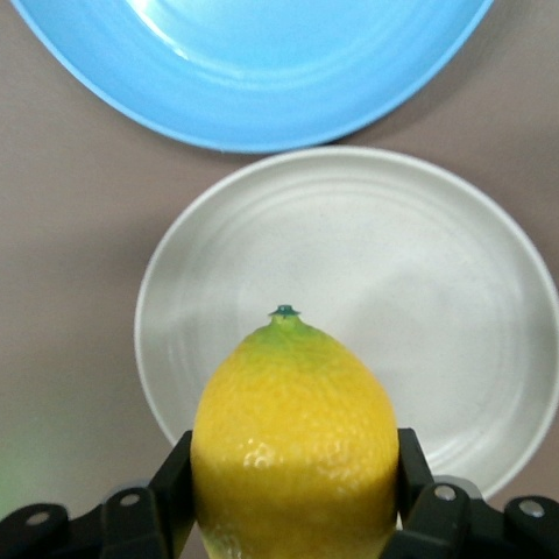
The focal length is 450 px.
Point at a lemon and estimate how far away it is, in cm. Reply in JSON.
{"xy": [295, 451], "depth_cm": 11.3}
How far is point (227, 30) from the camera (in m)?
0.20
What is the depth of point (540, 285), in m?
0.21
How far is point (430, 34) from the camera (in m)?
0.17
